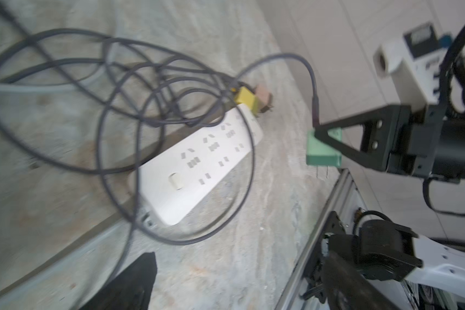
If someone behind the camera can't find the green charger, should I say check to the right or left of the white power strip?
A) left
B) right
B) right
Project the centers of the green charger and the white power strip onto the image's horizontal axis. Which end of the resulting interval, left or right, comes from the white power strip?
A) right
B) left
B) left
